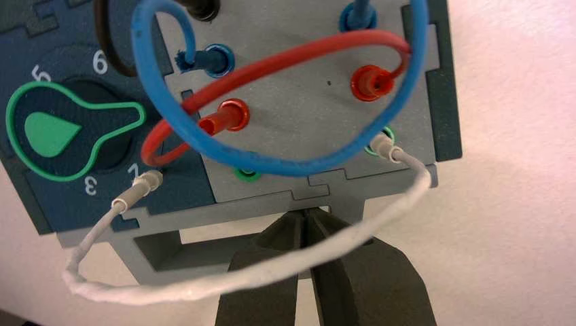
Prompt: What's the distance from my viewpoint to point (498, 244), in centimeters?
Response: 21.3 centimeters

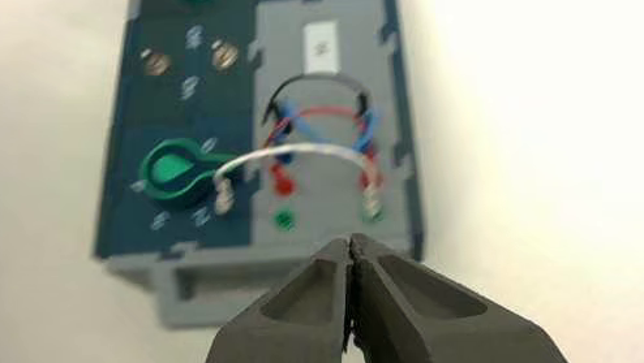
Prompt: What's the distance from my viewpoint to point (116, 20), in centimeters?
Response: 56.1 centimeters

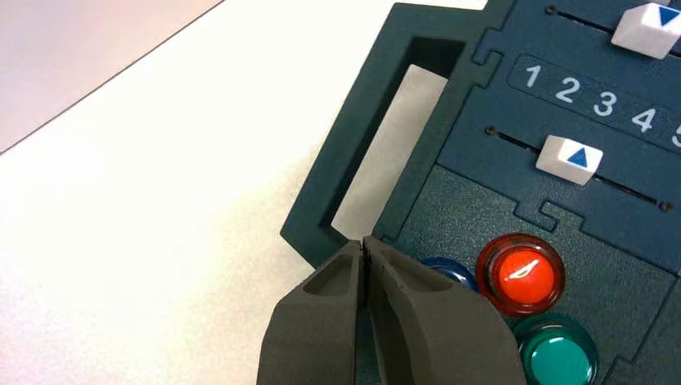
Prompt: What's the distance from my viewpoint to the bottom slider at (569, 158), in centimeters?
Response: 11.3 centimeters

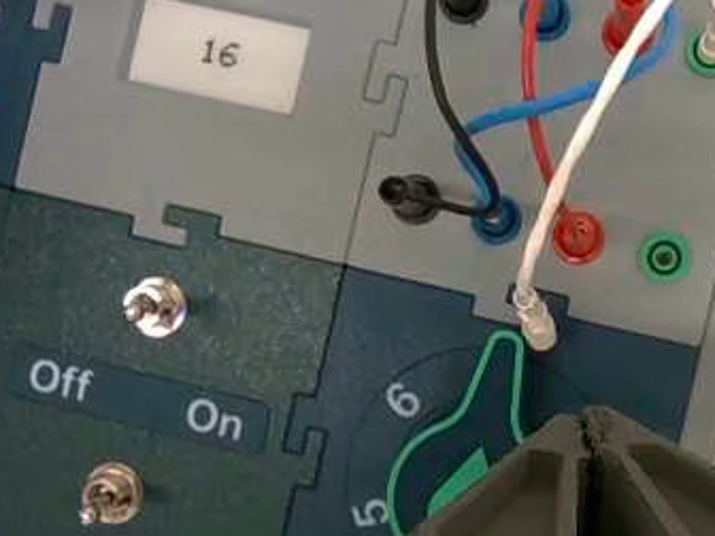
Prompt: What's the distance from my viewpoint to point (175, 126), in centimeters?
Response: 27.5 centimeters

